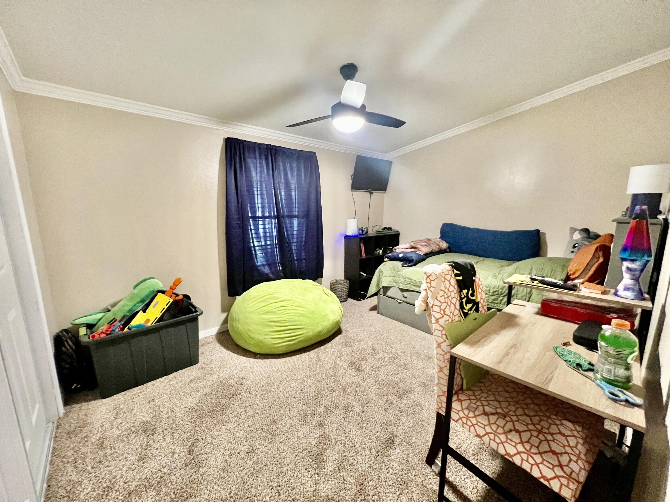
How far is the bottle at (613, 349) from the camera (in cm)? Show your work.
Edge pixels: (623, 320), (610, 384)
Actual size ≈ 20.3 cm
Size in pixels = √((623 - 610)² + (384 - 320)²) = 65 px
Focal length ≈ 250 px
Depth = focal length × actual size / size in pixels = 250 × 20.3 / 65 = 78.1 cm
